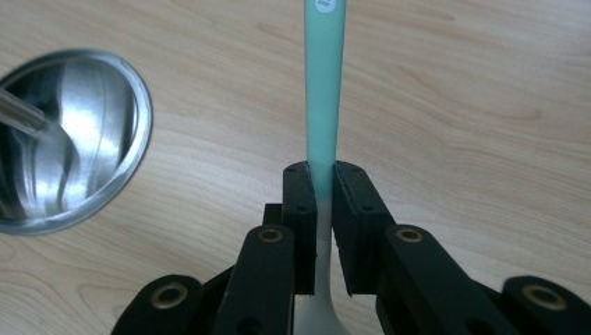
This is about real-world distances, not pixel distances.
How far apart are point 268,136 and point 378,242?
0.481 ft

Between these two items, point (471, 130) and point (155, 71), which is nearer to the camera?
point (471, 130)

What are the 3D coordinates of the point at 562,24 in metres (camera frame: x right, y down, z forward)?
(0.198, -0.106, 0.224)

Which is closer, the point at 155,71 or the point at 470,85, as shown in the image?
the point at 470,85

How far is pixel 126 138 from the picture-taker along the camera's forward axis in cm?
21.4

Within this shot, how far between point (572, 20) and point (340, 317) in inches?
10.60

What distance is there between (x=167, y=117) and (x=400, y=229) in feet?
0.645

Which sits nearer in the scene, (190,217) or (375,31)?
(190,217)

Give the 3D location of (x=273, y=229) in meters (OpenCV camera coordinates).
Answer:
(-0.005, 0.015, 0.072)

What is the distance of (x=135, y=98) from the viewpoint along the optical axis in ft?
0.733

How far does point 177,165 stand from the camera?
0.685ft

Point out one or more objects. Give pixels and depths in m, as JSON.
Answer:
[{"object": "handle", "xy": [324, 84], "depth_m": 0.085}]

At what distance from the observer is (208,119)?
218 millimetres

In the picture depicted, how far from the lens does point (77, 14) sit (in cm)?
26.0

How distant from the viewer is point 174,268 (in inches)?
7.35

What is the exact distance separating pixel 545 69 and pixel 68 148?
0.344 meters

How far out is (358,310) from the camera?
173mm

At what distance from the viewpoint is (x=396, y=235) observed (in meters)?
0.070
